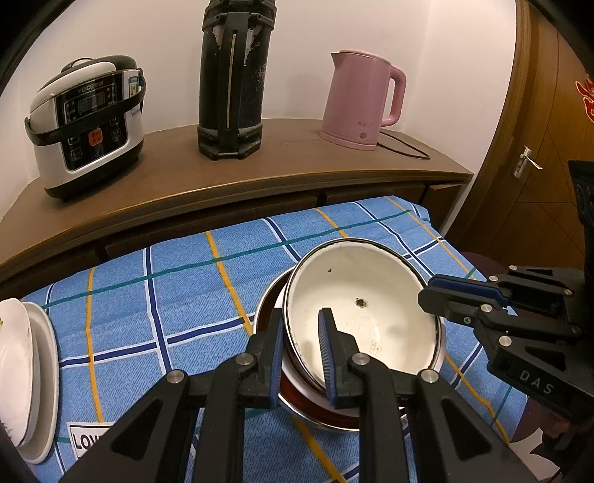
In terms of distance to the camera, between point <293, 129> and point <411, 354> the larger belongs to point <293, 129>.
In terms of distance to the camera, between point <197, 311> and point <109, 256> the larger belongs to point <109, 256>.
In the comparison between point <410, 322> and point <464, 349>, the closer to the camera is point <410, 322>.
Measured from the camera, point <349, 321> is 15.6 centimeters away.
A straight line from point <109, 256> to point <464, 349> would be 44.8 centimeters long.
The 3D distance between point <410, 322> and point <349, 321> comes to 4.5 centimeters.
